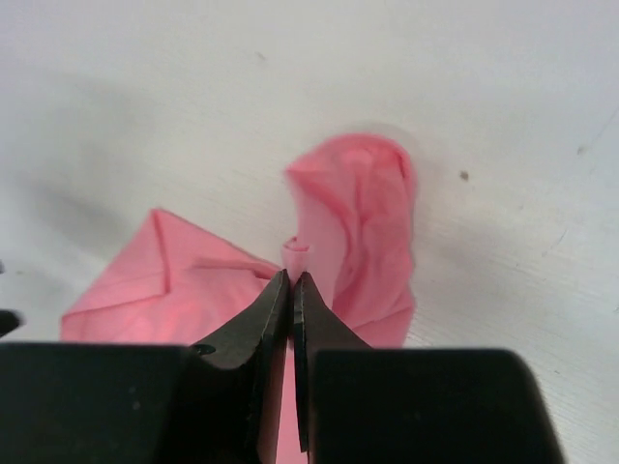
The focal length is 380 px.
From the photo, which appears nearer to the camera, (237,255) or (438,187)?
(438,187)

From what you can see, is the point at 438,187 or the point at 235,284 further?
the point at 235,284

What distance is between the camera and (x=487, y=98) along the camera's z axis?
271 millimetres

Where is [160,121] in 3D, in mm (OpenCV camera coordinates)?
(-155, -120, 389)

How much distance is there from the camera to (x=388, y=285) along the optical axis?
11.38 inches

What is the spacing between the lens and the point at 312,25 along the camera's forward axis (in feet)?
1.063

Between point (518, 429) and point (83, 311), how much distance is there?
1.591 ft

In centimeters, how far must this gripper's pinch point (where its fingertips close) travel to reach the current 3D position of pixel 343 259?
14.5

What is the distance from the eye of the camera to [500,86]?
10.55 inches

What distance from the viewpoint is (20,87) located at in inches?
18.84

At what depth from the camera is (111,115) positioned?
0.415 metres

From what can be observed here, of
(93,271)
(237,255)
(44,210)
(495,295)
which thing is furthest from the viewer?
(44,210)

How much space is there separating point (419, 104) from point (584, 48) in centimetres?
10.9

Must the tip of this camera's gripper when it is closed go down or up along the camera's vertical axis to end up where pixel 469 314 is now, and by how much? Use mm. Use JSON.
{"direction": "down", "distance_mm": 40}

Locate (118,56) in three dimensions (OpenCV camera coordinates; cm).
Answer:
(-21.1, -20.0, 41.2)

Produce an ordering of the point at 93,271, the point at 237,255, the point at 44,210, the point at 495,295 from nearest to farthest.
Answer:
the point at 495,295 → the point at 237,255 → the point at 93,271 → the point at 44,210

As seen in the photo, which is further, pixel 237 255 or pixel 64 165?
pixel 64 165

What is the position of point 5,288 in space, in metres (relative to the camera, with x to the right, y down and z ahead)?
(-0.397, 0.066, 0.488)

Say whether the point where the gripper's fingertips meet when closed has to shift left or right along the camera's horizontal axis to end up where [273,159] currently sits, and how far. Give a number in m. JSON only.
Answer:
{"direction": "left", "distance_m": 0.026}

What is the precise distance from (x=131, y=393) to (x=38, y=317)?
54.3 cm

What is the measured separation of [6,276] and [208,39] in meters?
0.404

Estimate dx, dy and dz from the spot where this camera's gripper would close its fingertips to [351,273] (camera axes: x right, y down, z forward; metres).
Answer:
(0.038, 0.011, 0.143)

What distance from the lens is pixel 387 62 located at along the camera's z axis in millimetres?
299

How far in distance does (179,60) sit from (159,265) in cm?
20.9

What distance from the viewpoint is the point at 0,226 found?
49.3 centimetres

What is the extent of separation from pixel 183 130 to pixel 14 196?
28.1 centimetres

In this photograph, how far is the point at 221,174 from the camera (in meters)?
0.359
